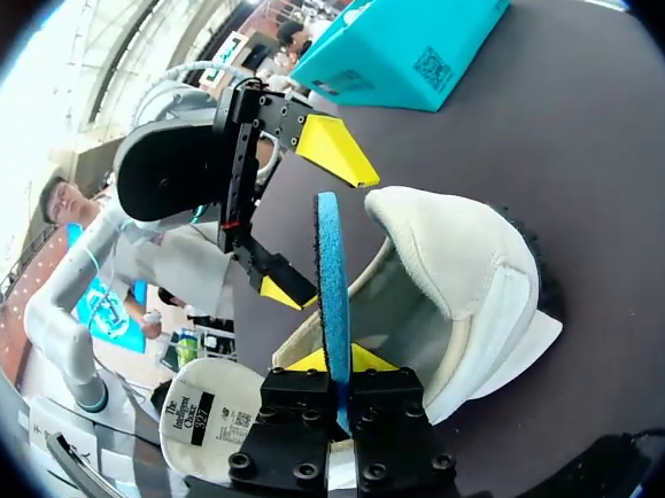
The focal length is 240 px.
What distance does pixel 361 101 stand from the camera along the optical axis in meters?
0.37

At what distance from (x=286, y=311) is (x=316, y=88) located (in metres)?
0.45

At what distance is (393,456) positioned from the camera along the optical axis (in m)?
0.04

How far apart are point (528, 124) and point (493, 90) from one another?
6.9cm

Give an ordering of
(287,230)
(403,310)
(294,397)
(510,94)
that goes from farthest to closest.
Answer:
(287,230) > (510,94) > (403,310) > (294,397)

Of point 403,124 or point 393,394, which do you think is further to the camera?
point 403,124

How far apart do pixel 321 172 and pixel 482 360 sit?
425 millimetres

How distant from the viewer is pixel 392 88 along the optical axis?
243mm

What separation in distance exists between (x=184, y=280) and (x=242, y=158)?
857mm

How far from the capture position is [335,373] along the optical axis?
2.82 inches

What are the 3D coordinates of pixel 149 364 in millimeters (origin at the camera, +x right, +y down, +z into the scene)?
(-1835, 1116, 1685)

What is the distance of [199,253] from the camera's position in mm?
826

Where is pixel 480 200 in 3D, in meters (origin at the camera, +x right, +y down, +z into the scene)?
(0.117, -0.040, 0.163)

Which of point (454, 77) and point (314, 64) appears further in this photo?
point (314, 64)

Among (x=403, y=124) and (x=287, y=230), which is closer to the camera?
(x=403, y=124)

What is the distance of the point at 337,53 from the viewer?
0.707ft

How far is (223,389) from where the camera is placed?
107mm

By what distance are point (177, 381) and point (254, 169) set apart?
15.0 centimetres

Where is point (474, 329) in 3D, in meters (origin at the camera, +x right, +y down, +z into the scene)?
(0.048, 0.027, 0.068)

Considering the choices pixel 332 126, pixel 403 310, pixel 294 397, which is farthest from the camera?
pixel 403 310

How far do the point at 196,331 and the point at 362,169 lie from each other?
2.29 m

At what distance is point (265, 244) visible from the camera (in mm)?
586

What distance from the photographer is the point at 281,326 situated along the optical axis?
377 mm
